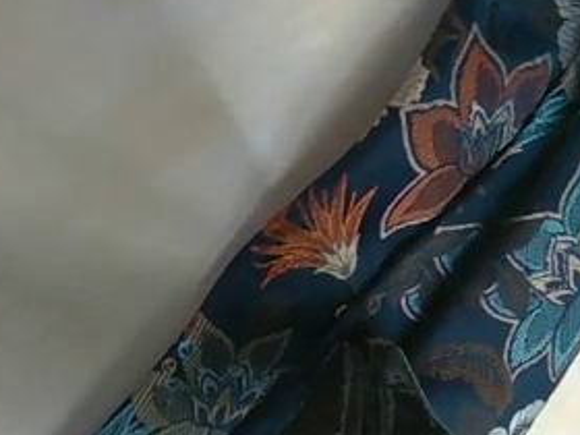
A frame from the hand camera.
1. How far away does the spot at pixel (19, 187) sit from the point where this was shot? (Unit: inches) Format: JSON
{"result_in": 4.6}
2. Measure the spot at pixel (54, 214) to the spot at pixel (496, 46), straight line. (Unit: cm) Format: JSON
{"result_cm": 6.7}
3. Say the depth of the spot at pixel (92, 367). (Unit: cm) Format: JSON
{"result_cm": 13.1}
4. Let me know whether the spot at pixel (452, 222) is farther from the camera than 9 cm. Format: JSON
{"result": true}
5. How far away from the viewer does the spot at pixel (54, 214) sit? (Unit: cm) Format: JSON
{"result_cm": 12.0}
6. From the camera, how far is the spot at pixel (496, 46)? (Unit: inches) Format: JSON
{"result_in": 5.2}
